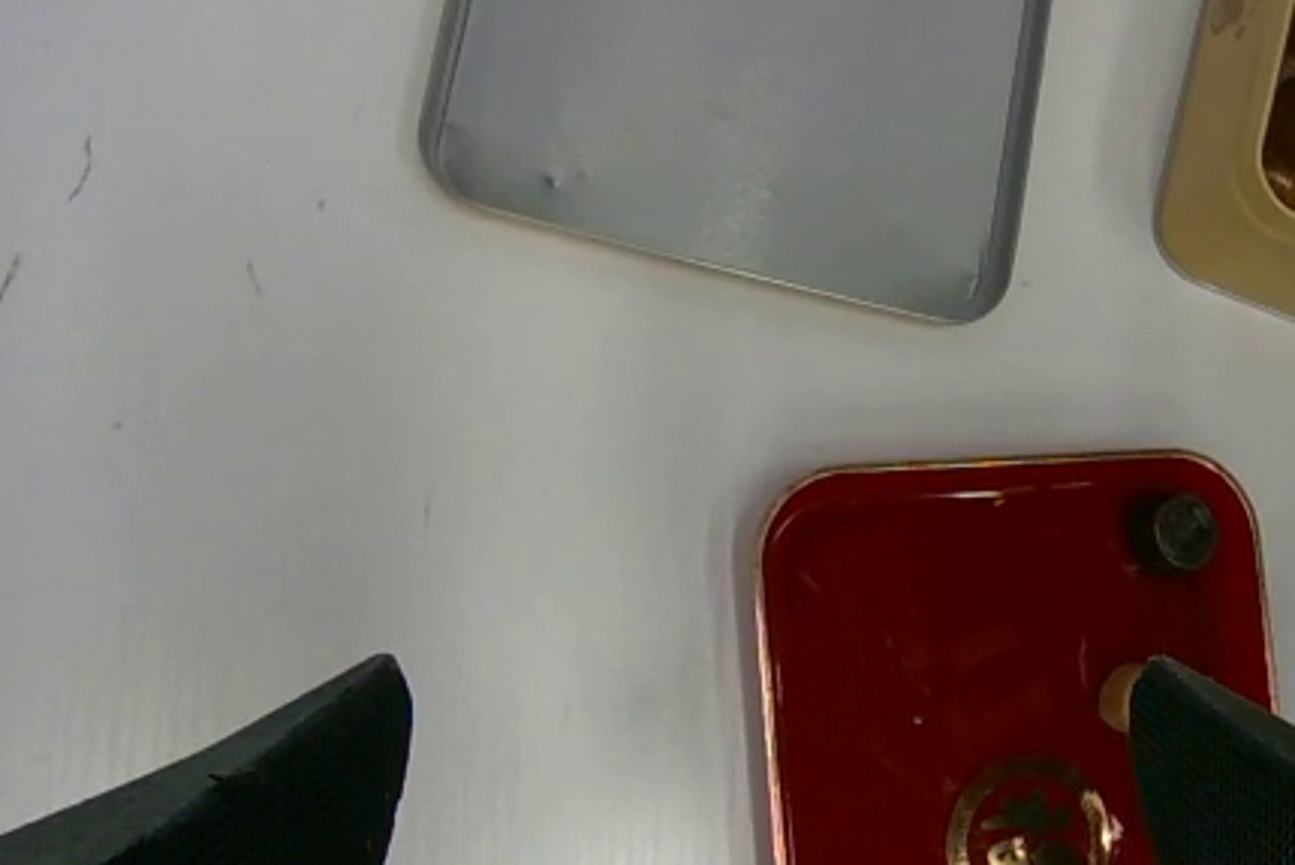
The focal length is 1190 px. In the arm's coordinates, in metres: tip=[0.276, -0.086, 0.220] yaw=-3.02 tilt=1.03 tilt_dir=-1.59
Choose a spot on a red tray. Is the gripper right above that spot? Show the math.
Red tray: at (950, 607)
Going straight down, the gripper lands at: (617, 710)
Offset right in the image ≈ 0.104 m
Offset up in the image ≈ 0.033 m
Image right, in the arm's axes = (cos(yaw), sin(yaw)) = (cos(-3.02), sin(-3.02)) = (-0.993, -0.121)
Image up, in the arm's axes = (-sin(yaw), cos(yaw)) = (0.121, -0.993)
Move = offset right × image right + offset up × image up = 0.104 × (-0.993, -0.121) + 0.033 × (0.121, -0.993) = (-0.099, -0.045) m
New position = tip + move = (0.276, -0.086) + (-0.099, -0.045) = (0.177, -0.131) m
Length of the move = √((-0.099)² + (-0.045)²) = 0.109 m
Lined up (within 0.02 m)? 0.109 ≥ 0.02, so no
